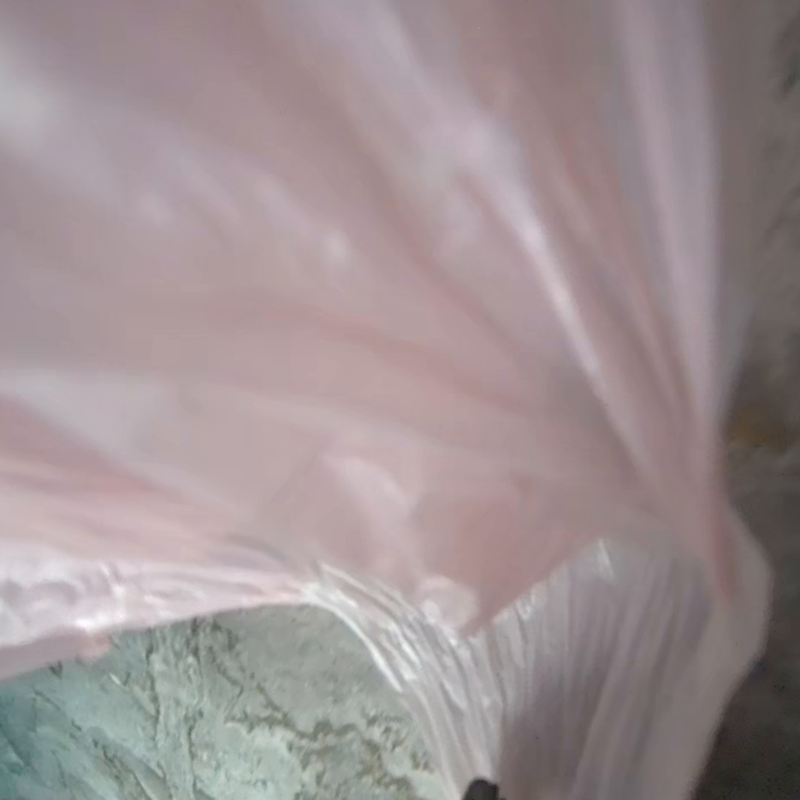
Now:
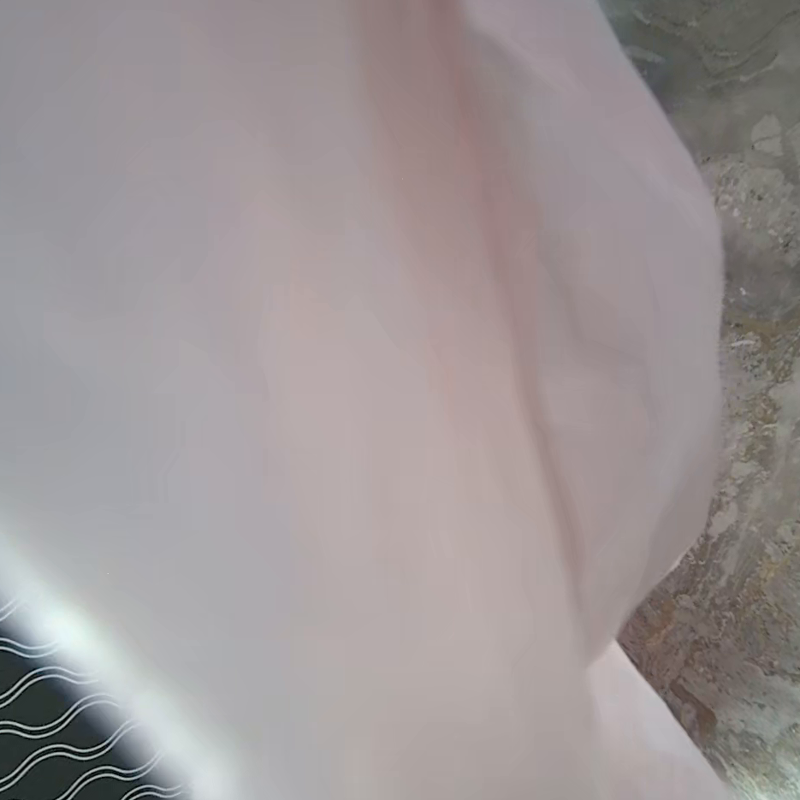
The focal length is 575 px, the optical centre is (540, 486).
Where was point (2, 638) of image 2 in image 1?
out of view
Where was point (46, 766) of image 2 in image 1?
out of view
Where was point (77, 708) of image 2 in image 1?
out of view
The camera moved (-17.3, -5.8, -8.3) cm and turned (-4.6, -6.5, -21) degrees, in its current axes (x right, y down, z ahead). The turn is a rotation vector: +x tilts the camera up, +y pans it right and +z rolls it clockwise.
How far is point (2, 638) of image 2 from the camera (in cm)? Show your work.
In image 1: out of view, so can't triangulate
Depth ~ 56.4 cm
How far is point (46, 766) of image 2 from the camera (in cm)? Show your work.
In image 1: out of view, so can't triangulate
Depth ~ 60.6 cm
